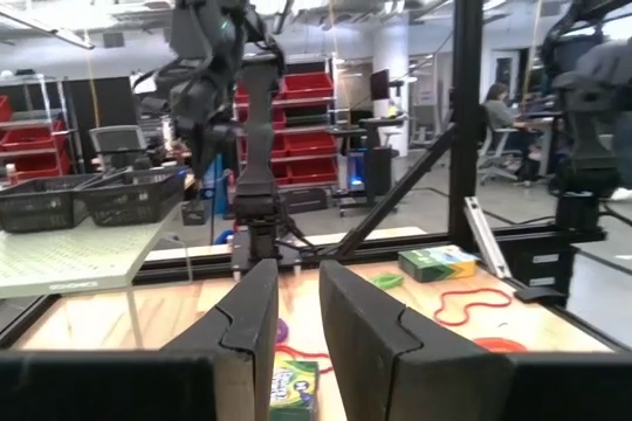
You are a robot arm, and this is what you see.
1. Would the black basket at (130, 199) have to move rightward in the picture to reach its centre?
yes
2. In which direction, left or right, would the black basket at (130, 199) travel across the frame if it were brought toward the middle?
right
